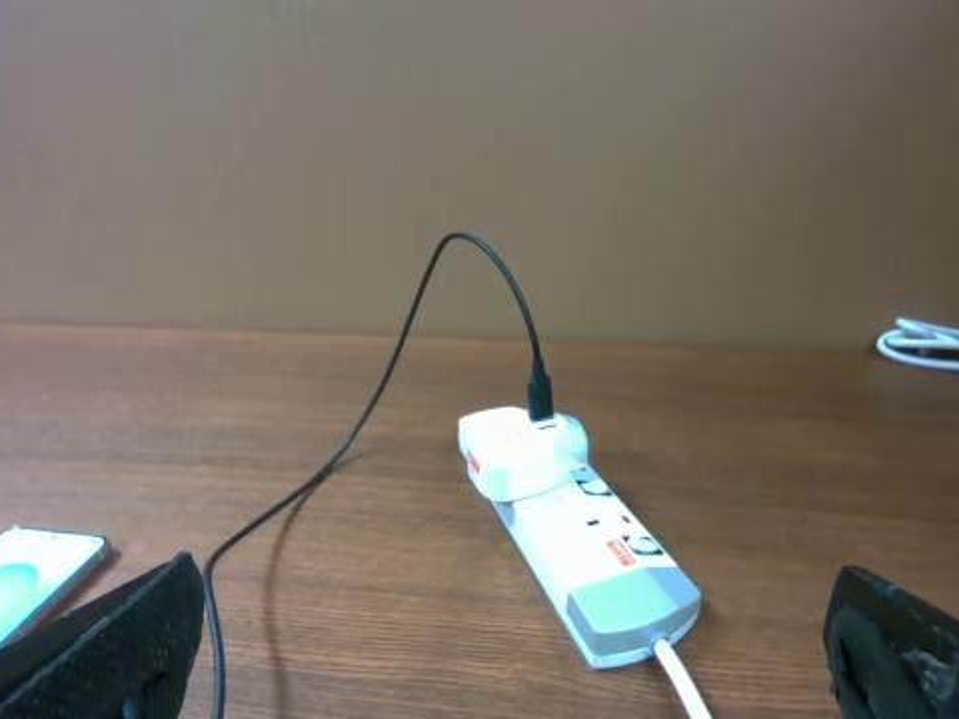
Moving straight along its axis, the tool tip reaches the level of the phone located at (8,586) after 18.0 centimeters.
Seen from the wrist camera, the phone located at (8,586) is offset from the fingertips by 26.4 centimeters to the left.
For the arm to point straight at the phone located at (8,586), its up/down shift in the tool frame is 17.5 centimeters down.
